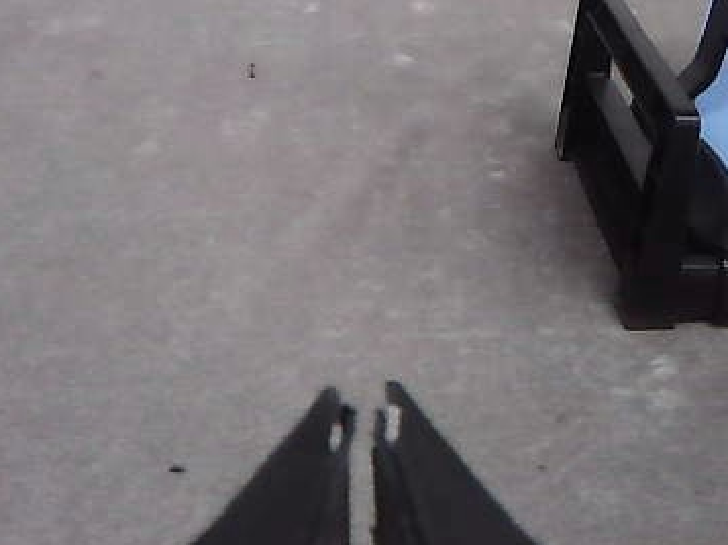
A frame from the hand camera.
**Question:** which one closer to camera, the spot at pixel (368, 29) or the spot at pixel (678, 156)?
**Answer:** The spot at pixel (678, 156)

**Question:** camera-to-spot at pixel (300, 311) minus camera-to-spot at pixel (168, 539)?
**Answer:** About 71 millimeters

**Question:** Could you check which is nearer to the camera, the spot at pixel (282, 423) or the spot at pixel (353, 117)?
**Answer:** The spot at pixel (282, 423)

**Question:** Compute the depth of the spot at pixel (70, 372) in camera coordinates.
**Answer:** About 289 millimeters

